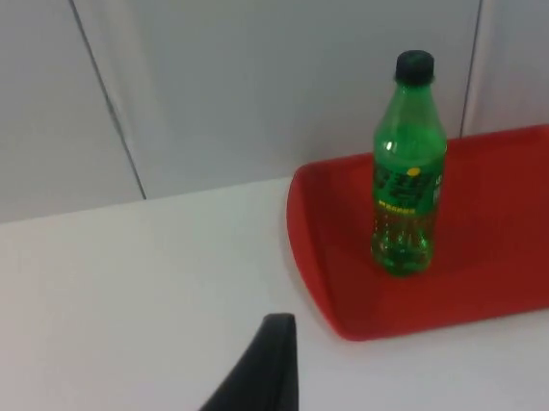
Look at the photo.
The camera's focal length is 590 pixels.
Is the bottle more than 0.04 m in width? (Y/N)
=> Y
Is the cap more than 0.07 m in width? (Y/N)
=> N
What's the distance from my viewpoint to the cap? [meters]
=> 0.449 m
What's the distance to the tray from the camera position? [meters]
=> 0.623 m
